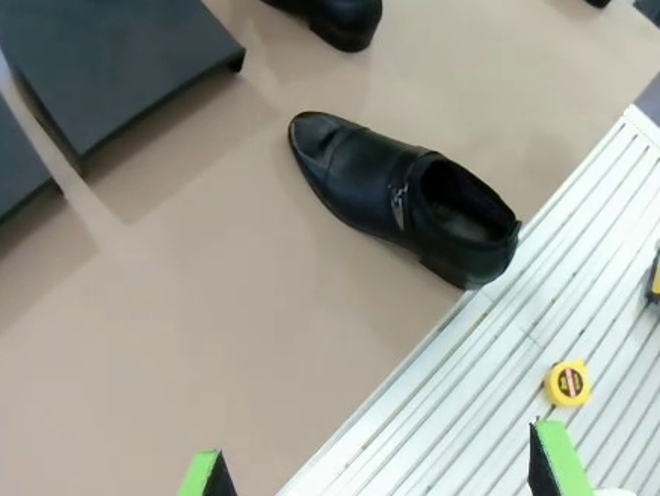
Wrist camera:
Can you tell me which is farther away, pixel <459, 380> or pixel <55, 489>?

pixel <459, 380>

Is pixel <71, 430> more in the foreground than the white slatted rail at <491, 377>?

yes

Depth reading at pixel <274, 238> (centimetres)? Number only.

55.9

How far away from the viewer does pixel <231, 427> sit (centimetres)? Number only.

47.6

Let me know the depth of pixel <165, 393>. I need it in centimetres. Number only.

48.1

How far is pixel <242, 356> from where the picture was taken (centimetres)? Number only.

50.4

